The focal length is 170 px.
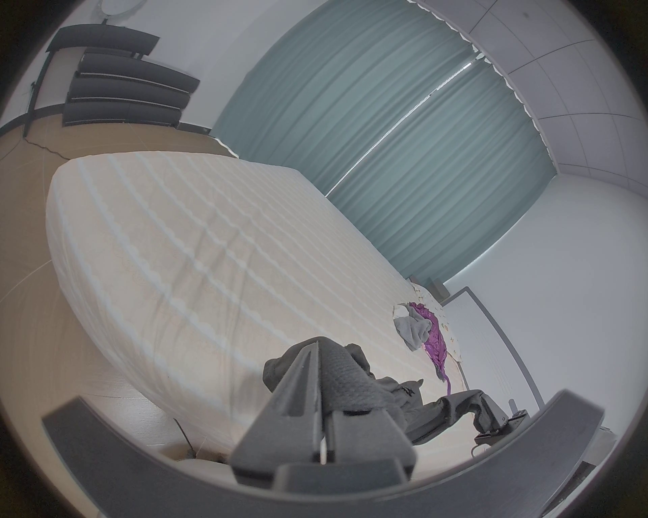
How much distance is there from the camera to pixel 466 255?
5.482 ft

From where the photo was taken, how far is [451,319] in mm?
1389

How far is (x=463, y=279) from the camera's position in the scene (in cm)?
162.4

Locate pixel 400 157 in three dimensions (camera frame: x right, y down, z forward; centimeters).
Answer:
(72.2, -95.5, 142.6)

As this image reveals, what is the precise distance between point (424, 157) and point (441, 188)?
0.340 meters

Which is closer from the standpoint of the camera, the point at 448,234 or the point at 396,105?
the point at 396,105

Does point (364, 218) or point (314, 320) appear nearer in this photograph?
point (314, 320)

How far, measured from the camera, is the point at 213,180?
1.447ft

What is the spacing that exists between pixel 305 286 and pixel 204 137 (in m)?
2.242

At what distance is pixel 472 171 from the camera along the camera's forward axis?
1.302m

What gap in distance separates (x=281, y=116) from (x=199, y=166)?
154.3 centimetres

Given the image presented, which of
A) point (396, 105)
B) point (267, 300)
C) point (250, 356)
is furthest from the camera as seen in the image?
point (396, 105)

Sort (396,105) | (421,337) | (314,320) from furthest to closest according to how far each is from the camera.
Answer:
(396,105), (421,337), (314,320)

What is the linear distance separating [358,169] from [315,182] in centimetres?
45.1

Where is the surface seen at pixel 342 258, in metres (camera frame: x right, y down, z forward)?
(0.084, -0.002, 0.756)

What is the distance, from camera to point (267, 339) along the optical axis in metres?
0.272

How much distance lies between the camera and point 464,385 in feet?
2.783

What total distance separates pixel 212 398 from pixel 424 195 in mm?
1947

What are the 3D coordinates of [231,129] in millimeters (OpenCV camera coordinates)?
(-1052, -1485, 1570)

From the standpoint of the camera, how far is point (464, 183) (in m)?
1.374

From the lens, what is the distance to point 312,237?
0.668m

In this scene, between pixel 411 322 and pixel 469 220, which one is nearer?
pixel 411 322

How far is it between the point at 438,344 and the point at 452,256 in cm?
136.5
